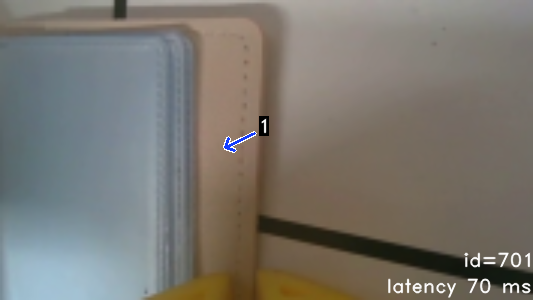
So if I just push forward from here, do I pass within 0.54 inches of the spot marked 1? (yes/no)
No.
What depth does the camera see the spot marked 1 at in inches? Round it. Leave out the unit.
3
